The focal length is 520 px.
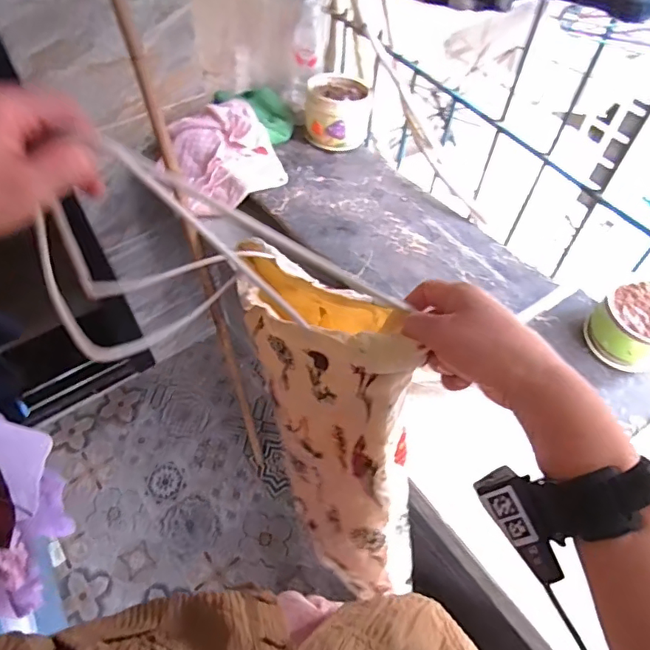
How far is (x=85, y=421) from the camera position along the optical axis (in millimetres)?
1524

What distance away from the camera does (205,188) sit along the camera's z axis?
3.380 ft

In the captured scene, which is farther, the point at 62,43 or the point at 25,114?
the point at 62,43

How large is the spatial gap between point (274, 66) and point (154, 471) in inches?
43.46

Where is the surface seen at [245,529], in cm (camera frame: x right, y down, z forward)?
(-20.9, 54.2, 135.8)

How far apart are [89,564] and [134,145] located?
3.391 feet

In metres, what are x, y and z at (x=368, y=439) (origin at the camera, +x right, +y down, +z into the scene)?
(0.035, 0.092, 0.412)

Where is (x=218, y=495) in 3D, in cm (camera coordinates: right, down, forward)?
(-29.4, 47.2, 142.7)

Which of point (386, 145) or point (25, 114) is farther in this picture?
point (386, 145)

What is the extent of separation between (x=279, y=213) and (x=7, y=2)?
0.514 meters

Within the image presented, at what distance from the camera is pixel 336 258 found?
89.5 cm

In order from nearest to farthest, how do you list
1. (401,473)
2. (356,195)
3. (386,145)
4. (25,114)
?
(25,114) < (401,473) < (356,195) < (386,145)

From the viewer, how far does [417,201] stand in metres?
1.068

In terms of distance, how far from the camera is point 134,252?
1.309 meters

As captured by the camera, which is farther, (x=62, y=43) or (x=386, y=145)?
(x=386, y=145)

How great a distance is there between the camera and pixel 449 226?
3.324ft

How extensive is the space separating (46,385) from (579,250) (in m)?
1.442

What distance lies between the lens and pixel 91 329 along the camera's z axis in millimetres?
1433

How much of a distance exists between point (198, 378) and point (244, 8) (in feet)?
3.311

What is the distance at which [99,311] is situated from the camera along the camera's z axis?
1.445 meters

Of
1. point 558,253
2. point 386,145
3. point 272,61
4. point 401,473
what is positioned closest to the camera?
point 401,473

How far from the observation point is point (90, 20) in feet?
2.950

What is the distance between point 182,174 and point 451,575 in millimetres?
1017
